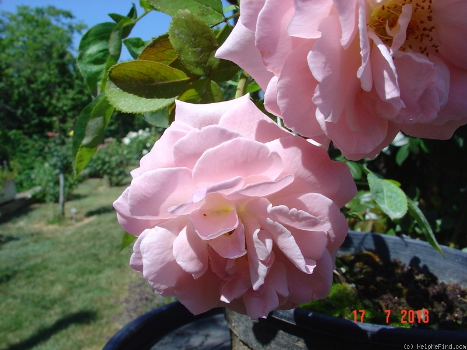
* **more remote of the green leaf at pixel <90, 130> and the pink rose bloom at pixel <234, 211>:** green leaf
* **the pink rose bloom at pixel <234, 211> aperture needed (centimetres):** 8.4
